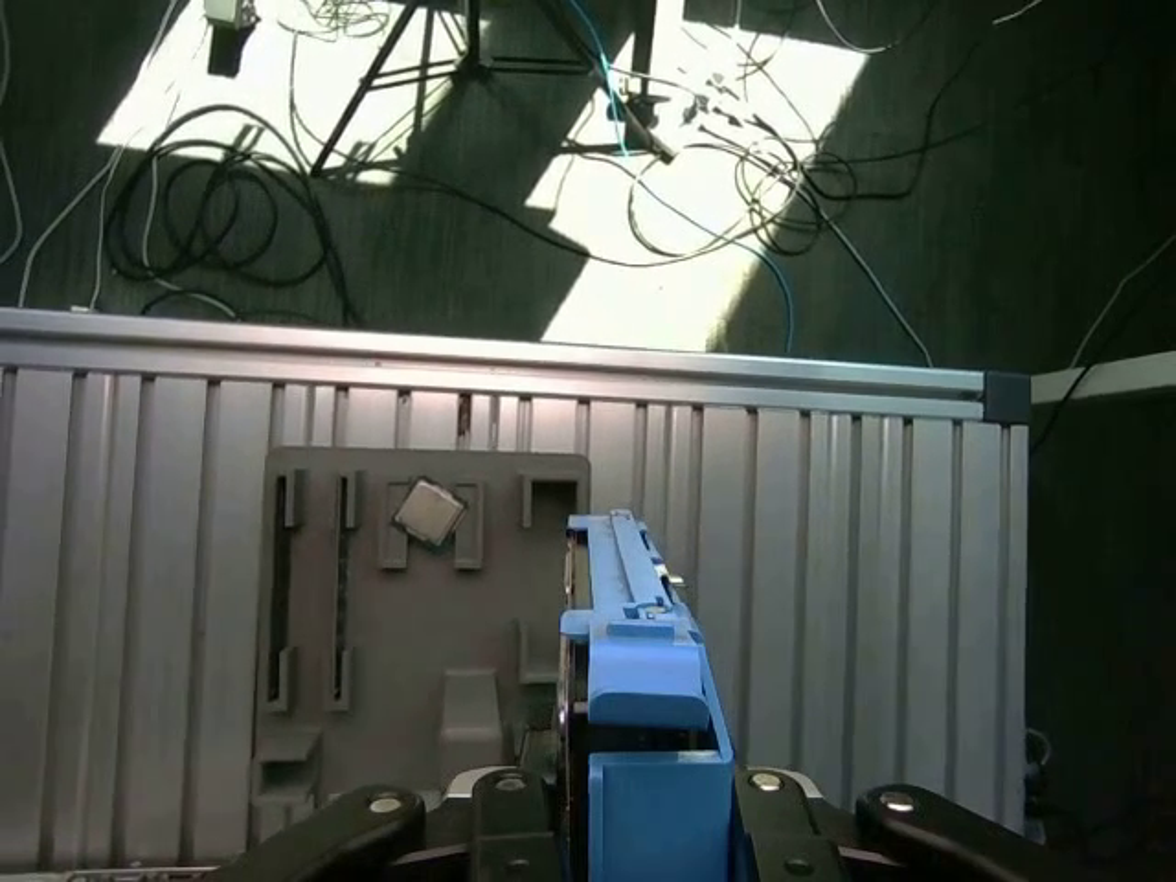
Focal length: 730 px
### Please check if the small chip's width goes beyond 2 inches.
No.

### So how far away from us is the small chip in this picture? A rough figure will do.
Approximately 18 inches.

